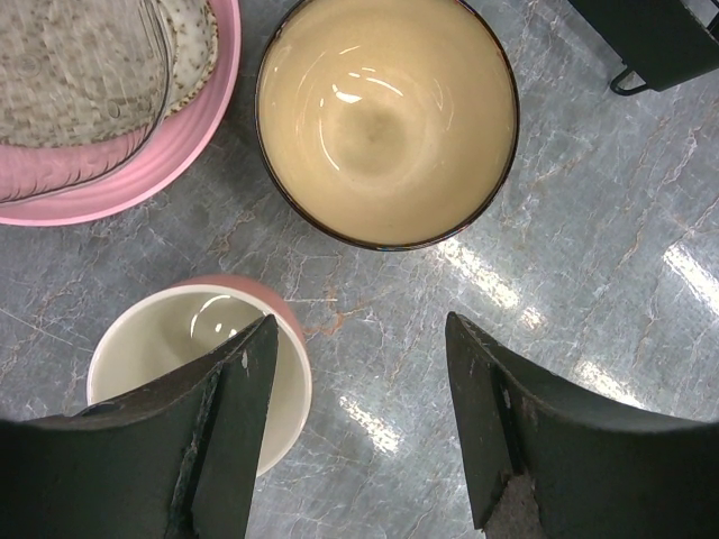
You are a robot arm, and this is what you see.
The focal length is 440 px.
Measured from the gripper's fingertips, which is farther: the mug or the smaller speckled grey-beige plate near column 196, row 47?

the smaller speckled grey-beige plate

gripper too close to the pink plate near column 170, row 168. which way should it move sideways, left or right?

right

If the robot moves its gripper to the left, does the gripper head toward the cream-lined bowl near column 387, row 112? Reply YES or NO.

NO

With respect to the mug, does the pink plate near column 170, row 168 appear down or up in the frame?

up

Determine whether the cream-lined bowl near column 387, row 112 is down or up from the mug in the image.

up

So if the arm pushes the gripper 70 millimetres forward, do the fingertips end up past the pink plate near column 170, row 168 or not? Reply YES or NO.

NO

